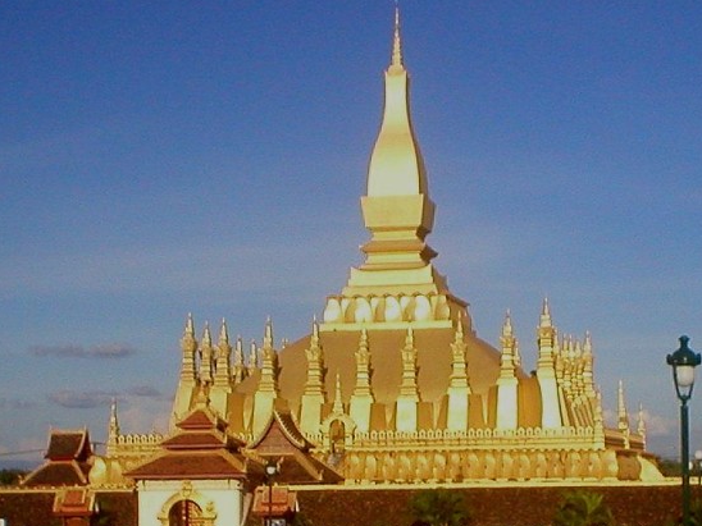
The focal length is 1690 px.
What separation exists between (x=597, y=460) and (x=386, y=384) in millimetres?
8756

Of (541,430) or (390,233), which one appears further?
(390,233)

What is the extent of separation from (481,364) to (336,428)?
550cm

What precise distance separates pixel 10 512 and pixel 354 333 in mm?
14181

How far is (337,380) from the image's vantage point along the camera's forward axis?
185 ft

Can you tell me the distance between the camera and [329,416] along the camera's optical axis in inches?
2125

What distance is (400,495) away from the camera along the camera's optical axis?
46.0m

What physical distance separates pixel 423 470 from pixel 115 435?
35.0 ft

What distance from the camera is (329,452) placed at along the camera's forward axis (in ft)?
173

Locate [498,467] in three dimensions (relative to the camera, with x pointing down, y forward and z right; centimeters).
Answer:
(617, 5060, 444)

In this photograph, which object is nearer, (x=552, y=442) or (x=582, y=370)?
(x=552, y=442)

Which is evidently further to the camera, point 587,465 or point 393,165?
point 393,165

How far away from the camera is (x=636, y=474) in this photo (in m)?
53.4

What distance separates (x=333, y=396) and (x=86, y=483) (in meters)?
9.40

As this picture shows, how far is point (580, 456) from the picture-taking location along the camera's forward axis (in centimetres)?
4997

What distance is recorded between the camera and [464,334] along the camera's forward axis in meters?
57.7

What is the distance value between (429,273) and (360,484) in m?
13.1

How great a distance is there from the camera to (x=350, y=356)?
57285 mm

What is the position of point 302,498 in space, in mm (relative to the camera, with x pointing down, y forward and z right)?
(6485, 46608, -1319)

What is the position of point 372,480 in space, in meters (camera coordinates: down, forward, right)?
(6.63, 51.45, 0.64)

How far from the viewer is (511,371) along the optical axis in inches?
2087
